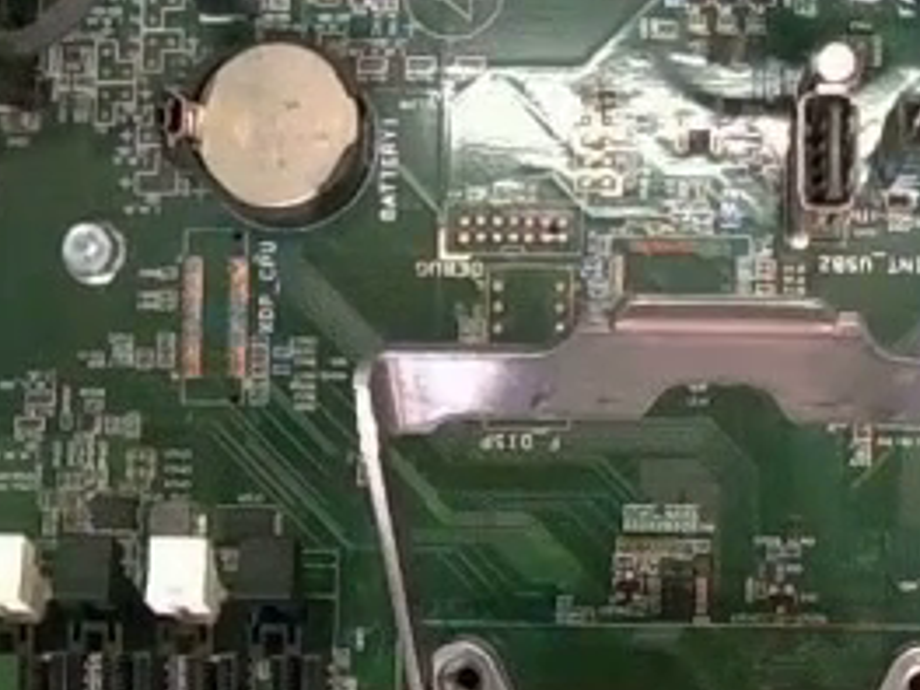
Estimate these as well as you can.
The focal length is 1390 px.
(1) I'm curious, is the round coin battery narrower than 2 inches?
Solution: yes
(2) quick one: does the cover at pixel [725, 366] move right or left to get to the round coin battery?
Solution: left
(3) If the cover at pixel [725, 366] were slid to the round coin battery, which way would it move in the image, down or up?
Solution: up
